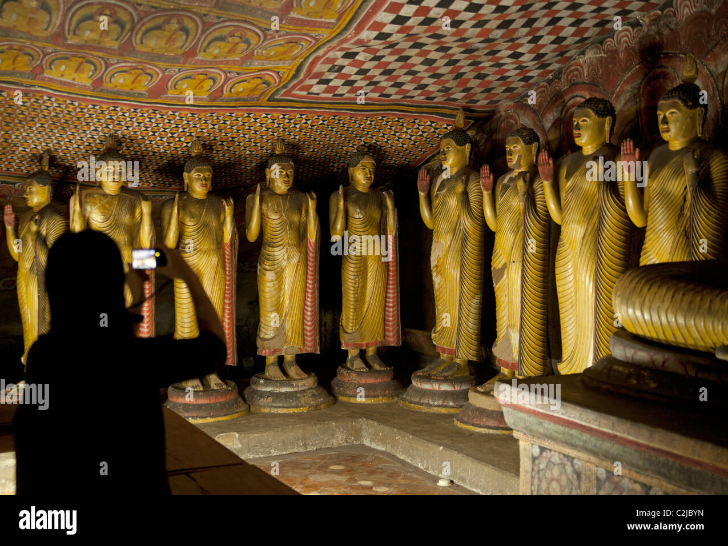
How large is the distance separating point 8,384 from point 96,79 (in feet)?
8.98

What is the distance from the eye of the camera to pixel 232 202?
18.4ft

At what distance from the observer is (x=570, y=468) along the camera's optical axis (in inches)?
91.4

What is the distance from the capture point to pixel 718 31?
167 inches

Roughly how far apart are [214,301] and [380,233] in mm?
1497

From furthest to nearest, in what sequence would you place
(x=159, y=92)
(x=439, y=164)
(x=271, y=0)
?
(x=439, y=164) → (x=159, y=92) → (x=271, y=0)

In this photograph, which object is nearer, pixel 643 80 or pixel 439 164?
pixel 643 80

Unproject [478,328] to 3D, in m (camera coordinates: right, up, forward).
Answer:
(0.90, -0.43, 5.45)

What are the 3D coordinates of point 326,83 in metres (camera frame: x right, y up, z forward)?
(-0.29, 1.44, 5.32)

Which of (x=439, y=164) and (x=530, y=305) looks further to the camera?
(x=439, y=164)

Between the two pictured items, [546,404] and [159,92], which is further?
[159,92]

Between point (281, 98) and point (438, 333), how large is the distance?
7.38 feet

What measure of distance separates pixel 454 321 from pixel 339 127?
75.8 inches

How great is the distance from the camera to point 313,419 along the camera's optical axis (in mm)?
5323

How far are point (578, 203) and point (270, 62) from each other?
7.59 feet

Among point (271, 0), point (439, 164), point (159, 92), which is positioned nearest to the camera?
point (271, 0)

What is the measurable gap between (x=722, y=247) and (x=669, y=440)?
7.19 feet

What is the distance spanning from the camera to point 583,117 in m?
4.55

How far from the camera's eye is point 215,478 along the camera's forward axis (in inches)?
82.8

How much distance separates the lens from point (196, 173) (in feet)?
17.8

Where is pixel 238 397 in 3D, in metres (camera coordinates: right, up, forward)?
(-0.98, -0.98, 5.47)

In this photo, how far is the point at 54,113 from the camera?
16.2ft

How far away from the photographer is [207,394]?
17.3 feet
